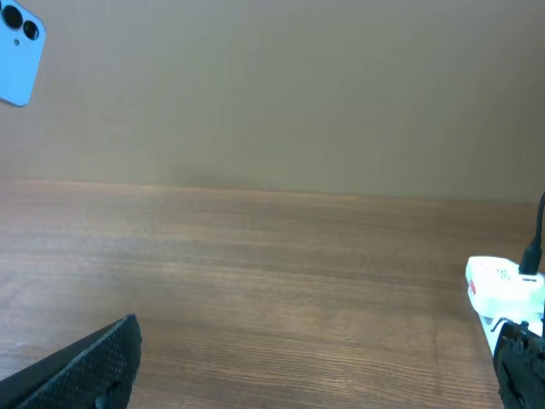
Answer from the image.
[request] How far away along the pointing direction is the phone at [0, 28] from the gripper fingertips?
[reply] 0.201 m
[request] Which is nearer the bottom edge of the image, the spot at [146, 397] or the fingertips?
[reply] the spot at [146, 397]
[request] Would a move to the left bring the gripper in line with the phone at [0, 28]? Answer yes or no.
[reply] yes
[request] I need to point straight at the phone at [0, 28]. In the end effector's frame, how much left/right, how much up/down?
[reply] 0.217 m to the left; 0.076 m up
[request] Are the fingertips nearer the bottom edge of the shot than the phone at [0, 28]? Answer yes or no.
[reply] yes
